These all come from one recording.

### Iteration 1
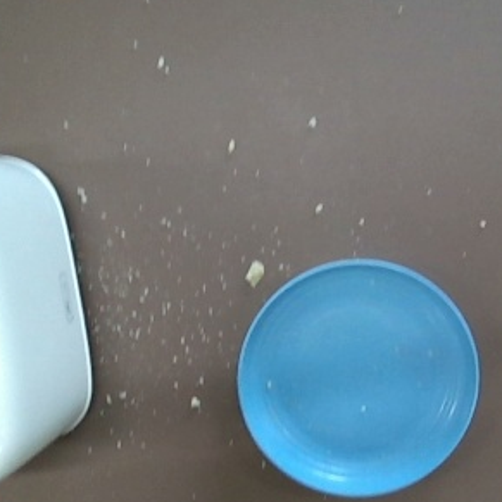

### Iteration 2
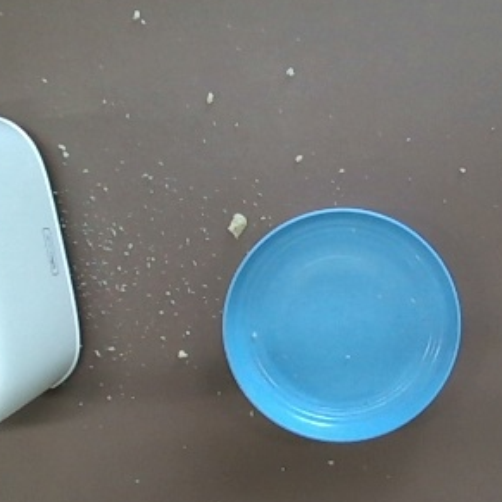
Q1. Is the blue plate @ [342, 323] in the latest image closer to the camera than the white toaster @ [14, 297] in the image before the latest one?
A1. No

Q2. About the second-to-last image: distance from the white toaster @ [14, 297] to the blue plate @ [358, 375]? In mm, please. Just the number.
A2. 276

